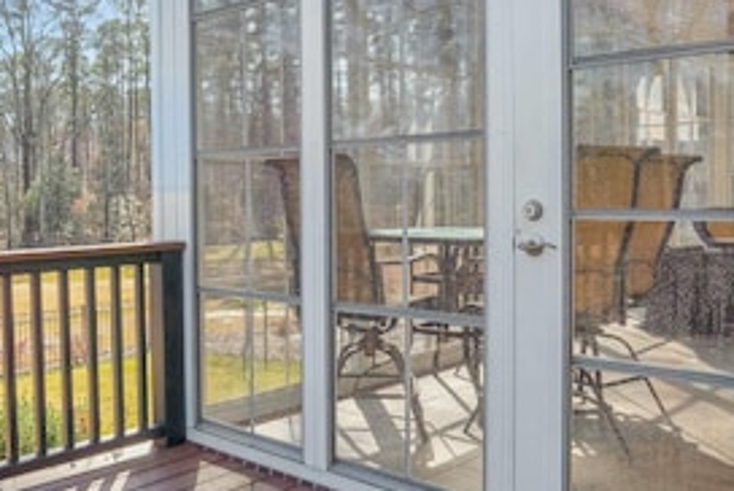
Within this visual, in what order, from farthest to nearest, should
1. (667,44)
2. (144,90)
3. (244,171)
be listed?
(144,90) > (244,171) > (667,44)

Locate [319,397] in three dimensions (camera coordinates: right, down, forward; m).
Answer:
(-0.18, 0.54, 2.83)

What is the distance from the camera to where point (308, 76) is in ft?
9.03

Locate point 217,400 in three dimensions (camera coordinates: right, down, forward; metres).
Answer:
(-0.63, 0.64, 3.26)

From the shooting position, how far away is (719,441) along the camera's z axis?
2.03 meters

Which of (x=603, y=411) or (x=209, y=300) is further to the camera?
(x=209, y=300)

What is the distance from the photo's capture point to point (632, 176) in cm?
209

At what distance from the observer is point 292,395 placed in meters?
2.95

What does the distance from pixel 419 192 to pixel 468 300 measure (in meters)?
0.37

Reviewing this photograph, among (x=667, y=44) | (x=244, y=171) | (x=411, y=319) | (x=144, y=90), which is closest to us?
(x=667, y=44)

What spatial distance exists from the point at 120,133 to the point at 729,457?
811 centimetres

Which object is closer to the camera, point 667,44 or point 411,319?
point 667,44

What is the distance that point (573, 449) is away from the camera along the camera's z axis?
224 cm

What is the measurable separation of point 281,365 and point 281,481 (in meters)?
0.42

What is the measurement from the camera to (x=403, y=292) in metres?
2.59

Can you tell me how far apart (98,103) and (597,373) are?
319 inches

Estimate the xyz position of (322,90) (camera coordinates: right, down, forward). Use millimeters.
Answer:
(-164, -539, 2723)

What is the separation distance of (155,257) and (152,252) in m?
0.04

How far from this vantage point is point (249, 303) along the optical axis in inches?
121

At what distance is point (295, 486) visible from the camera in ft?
9.32

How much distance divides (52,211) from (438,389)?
8026 millimetres

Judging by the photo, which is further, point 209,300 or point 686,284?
point 209,300

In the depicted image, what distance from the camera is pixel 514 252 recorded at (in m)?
2.31
